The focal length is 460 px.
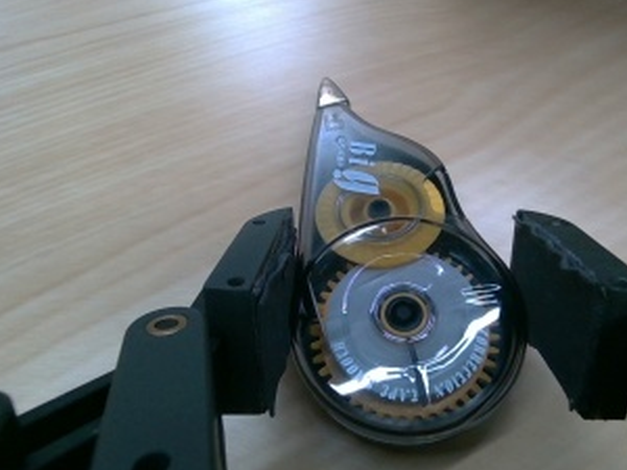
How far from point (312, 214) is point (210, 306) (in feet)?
0.119

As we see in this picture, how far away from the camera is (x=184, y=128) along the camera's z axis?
14.6 cm

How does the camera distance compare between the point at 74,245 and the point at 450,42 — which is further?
the point at 450,42

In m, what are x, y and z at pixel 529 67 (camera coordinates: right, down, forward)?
(0.073, -0.057, 0.147)

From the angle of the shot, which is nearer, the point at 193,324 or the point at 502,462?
the point at 193,324

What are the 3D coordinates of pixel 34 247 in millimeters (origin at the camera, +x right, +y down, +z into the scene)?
(-75, 3, 130)

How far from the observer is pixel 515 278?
87 mm

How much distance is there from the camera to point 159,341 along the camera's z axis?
64 mm

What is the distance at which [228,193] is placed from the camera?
13.3 centimetres

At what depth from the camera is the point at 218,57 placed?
16.0 centimetres

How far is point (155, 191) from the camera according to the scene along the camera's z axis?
0.445ft

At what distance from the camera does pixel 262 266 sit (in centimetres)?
7.5

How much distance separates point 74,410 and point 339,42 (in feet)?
0.451

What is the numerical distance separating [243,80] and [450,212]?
0.295 ft

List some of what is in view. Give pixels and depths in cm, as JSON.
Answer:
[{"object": "correction tape dispenser", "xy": [398, 301], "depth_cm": 8.4}]

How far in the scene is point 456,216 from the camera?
0.098 meters

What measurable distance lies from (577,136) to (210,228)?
0.113 meters

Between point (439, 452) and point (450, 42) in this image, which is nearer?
point (439, 452)
